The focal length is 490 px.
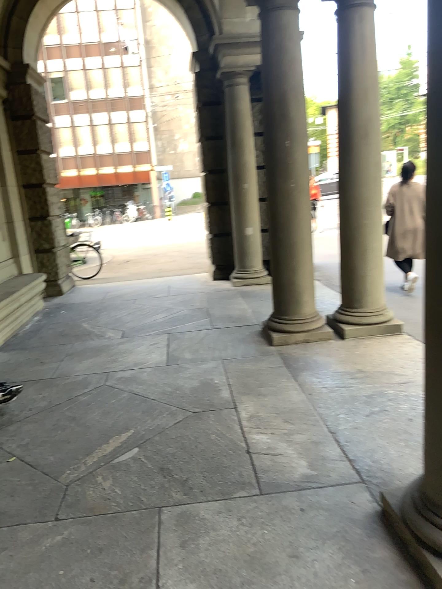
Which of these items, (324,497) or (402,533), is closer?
(402,533)

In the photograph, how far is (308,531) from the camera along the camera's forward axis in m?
2.08

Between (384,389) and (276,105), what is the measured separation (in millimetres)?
2514

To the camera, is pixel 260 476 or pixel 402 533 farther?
pixel 260 476

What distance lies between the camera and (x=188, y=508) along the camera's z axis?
90.4 inches

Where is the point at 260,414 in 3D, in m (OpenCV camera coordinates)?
(0.26, 0.82, 3.19)

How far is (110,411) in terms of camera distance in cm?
339

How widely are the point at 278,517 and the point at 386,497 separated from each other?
48cm

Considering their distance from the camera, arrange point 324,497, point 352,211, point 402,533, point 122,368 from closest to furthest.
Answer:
point 402,533
point 324,497
point 122,368
point 352,211

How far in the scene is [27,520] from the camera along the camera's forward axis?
231 cm

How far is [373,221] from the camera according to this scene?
464 centimetres

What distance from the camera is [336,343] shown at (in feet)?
14.8

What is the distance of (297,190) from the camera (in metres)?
4.46

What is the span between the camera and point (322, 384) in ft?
11.8

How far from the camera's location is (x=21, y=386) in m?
3.94

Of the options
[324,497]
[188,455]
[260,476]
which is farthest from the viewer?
[188,455]

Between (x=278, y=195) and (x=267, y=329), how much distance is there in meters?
1.24

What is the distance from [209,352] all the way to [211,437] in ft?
5.13

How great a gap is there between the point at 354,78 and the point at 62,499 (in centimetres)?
396

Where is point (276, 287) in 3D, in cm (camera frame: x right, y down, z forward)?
(54, 0, 468)

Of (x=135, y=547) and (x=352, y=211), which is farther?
(x=352, y=211)

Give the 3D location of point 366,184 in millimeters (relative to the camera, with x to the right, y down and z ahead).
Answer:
(1345, -958, 4527)

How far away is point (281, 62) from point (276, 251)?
163cm
